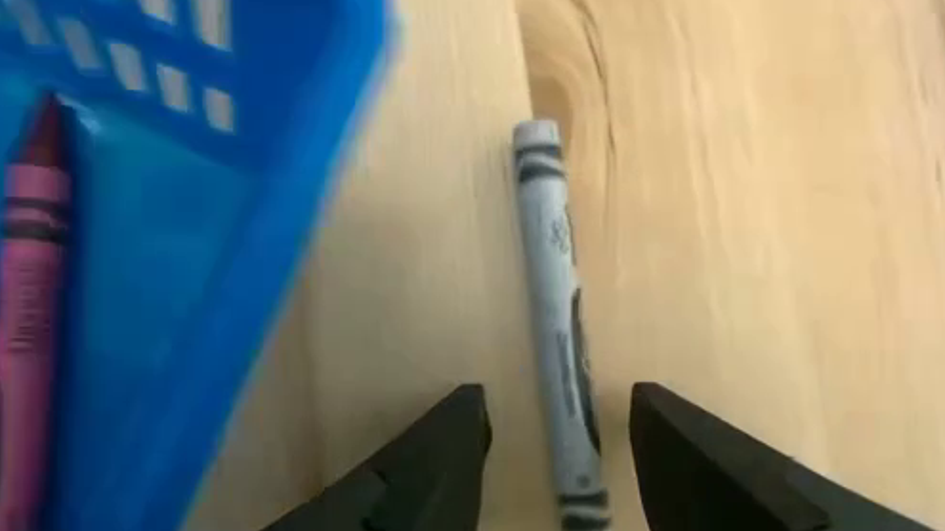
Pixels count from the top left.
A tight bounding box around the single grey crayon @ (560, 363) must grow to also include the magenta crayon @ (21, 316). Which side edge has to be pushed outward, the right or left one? left
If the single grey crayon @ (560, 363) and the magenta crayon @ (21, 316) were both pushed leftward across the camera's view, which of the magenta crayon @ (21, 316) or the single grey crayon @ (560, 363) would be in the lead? the magenta crayon
